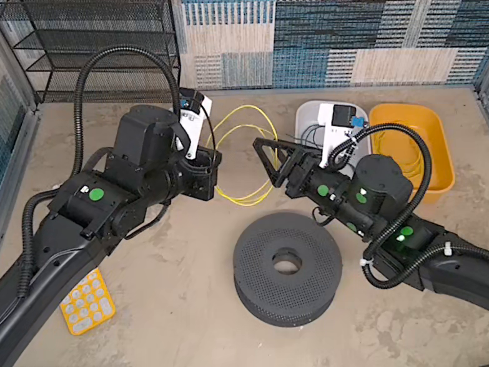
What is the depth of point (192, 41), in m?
1.162
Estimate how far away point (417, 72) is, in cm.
126.1
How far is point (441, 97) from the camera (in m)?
1.268
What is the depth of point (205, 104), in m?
0.656
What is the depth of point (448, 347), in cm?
83.3
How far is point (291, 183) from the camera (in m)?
0.664
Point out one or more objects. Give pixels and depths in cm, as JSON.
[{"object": "dark grey foam spool", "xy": [287, 299], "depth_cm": 81.9}, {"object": "black wire shelf rack", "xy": [52, 19], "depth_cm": 110.1}, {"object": "yellow calculator", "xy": [90, 304], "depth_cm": 86.7}]
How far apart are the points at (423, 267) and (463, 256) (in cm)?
4.6
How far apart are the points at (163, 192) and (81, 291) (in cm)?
41.5
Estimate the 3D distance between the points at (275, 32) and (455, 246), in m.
0.726
